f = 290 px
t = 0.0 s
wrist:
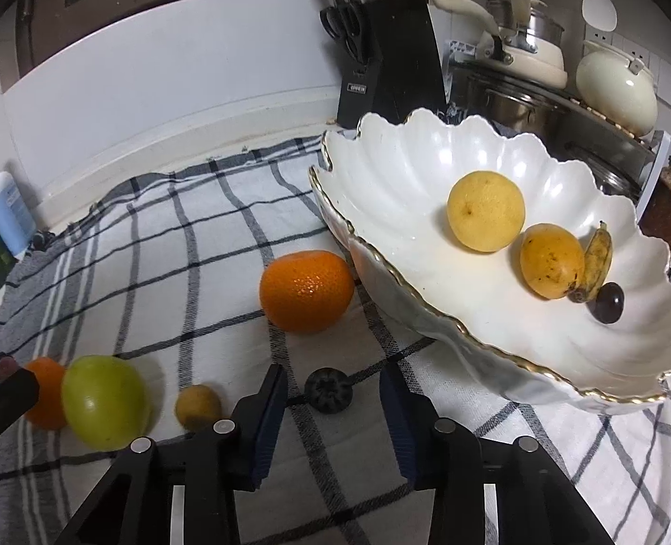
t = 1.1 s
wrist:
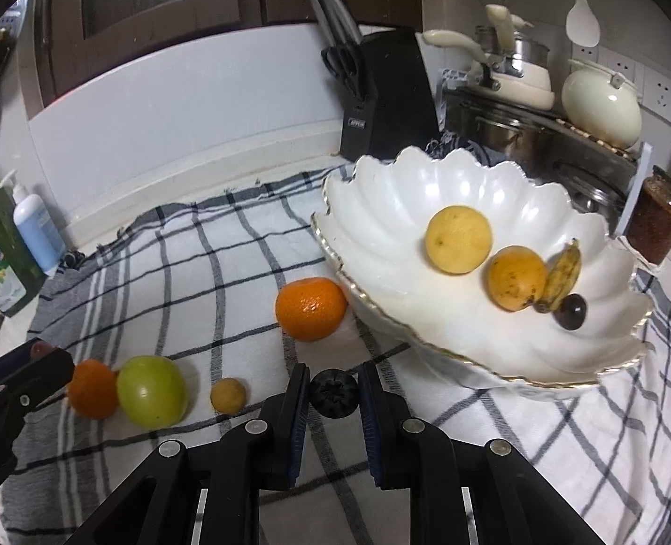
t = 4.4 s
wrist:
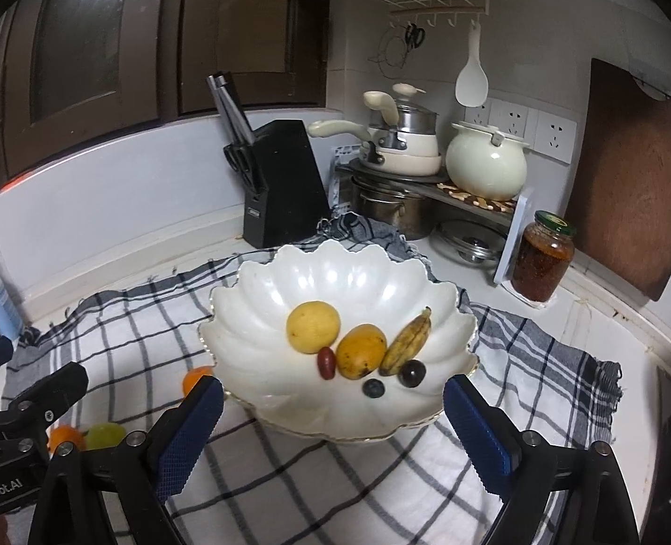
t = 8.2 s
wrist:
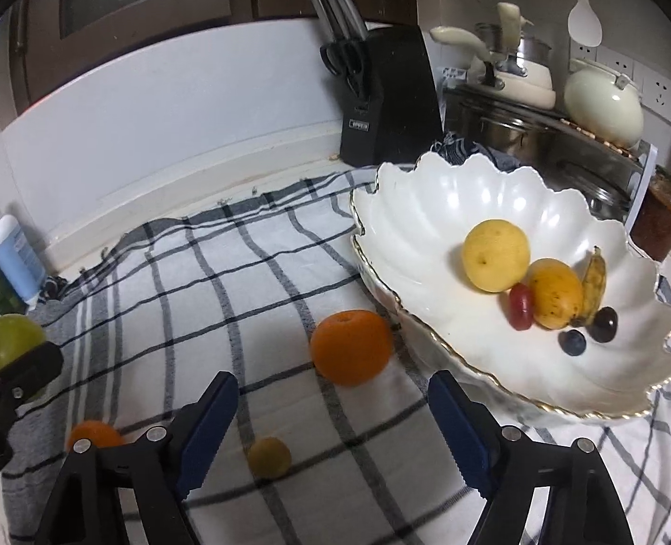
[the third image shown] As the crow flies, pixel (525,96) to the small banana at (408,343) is 0.553 meters.
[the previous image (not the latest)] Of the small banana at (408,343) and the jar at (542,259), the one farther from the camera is the jar.
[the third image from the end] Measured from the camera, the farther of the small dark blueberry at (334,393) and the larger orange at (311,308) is the larger orange.
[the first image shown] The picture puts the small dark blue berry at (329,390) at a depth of 0.118 meters.
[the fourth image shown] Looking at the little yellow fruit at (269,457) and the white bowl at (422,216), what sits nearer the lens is the little yellow fruit.
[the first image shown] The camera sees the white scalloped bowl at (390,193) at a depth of 0.219 meters.
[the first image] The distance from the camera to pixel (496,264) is 0.180 meters.
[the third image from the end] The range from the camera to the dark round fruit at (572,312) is 0.167 meters.
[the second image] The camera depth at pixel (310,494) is 0.121 meters.
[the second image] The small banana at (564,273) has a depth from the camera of 0.187 meters.
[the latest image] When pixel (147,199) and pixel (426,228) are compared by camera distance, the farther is pixel (147,199).
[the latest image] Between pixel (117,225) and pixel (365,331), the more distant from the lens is pixel (117,225).
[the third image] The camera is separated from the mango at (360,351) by 0.273 meters.
